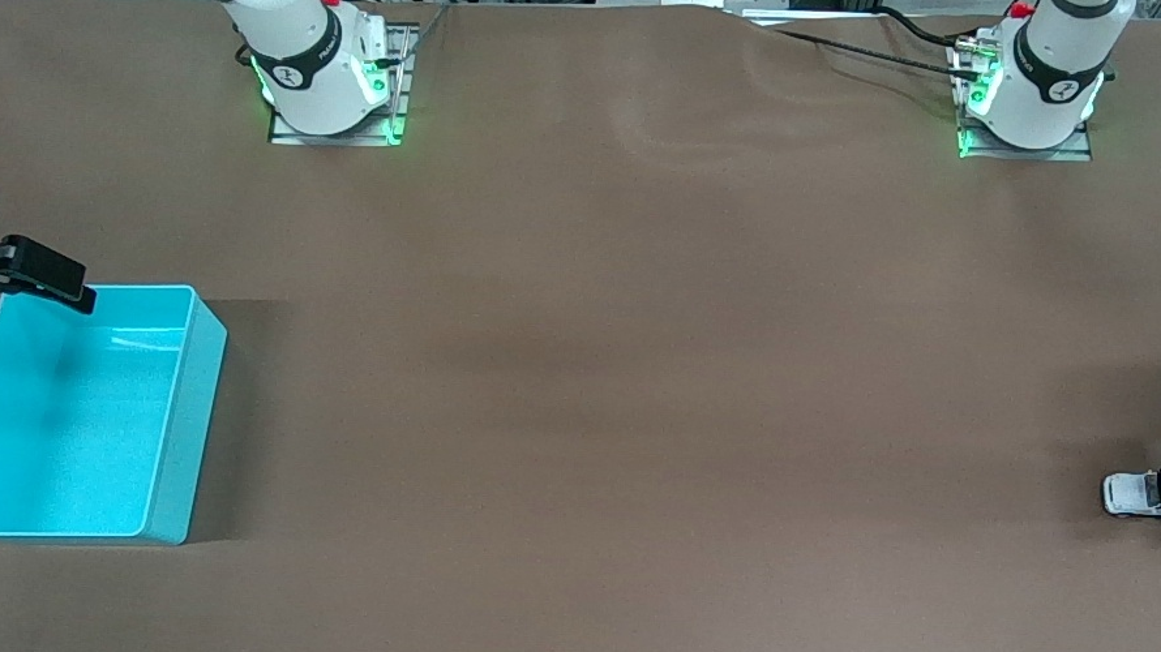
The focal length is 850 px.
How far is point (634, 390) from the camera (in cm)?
112.9
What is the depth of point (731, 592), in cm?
104.1
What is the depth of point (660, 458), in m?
1.098
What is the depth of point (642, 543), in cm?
106.3
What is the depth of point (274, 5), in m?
1.055
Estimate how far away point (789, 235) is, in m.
1.196
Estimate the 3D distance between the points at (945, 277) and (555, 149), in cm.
58.6
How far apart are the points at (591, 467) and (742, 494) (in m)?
0.197
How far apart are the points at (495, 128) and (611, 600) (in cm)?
71.7
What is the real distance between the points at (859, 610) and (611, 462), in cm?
35.9
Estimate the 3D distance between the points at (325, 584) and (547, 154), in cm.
67.1
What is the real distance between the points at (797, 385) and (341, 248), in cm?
66.4
